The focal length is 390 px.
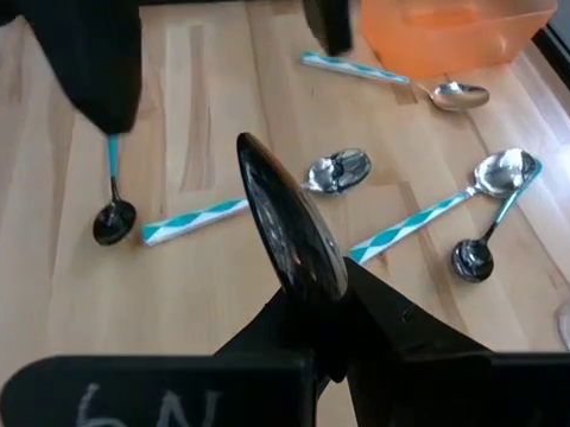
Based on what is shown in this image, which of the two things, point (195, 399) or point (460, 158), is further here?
point (460, 158)

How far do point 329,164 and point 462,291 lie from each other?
0.153 meters

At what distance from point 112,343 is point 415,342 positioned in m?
0.271

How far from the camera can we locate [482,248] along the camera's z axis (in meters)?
0.314

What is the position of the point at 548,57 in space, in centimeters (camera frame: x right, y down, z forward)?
(31.7, -18.8, 44.9)

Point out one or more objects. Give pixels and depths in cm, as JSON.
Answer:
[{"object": "bowl", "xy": [443, 36], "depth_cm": 38.5}]

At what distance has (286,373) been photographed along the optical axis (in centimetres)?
3.4

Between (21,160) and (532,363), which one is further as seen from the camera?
(21,160)

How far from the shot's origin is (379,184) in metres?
0.354

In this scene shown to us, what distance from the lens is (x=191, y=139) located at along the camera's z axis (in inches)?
14.72

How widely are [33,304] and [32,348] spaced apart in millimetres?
33

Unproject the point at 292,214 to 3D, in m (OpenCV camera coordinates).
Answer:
(0.002, 0.000, 0.082)

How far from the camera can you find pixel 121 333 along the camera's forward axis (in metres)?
0.283

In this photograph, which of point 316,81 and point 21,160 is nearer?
point 21,160

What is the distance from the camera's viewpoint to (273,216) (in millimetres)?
83

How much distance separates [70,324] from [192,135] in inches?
7.59

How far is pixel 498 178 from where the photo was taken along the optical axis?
34.5 cm

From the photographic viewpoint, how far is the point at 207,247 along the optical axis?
31.8cm
